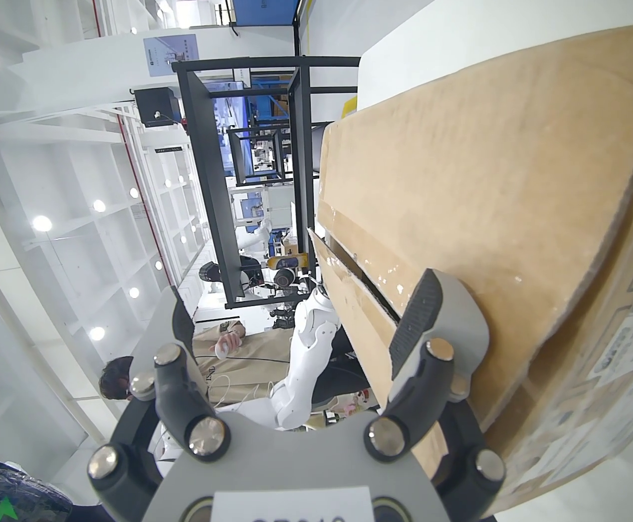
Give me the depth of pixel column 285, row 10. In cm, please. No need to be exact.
around 287 cm
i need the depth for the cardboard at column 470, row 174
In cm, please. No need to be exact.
around 9 cm
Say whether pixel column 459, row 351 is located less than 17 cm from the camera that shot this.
yes
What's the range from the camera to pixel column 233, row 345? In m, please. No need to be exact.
around 1.03 m
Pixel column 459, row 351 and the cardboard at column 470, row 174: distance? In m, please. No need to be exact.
around 0.07 m
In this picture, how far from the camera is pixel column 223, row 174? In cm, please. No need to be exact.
around 91 cm
